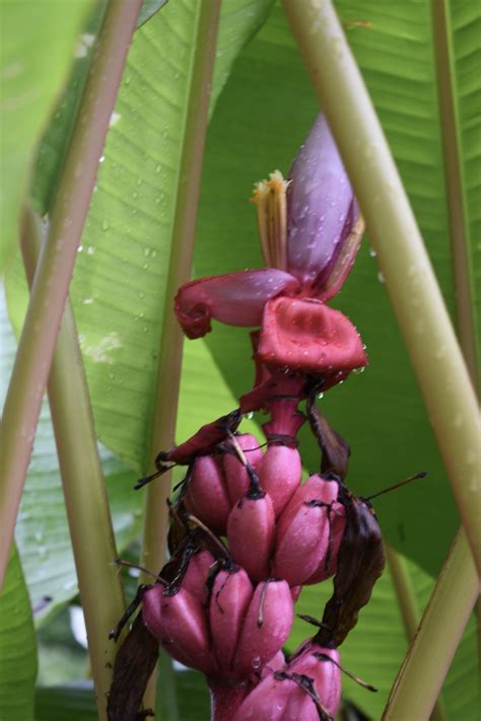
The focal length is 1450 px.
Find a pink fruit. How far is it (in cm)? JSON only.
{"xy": [304, 531], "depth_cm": 65.1}
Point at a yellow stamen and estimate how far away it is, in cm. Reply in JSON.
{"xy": [272, 218], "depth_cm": 72.2}
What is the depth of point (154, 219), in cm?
86.2
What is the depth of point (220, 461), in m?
0.677
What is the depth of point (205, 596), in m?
0.656
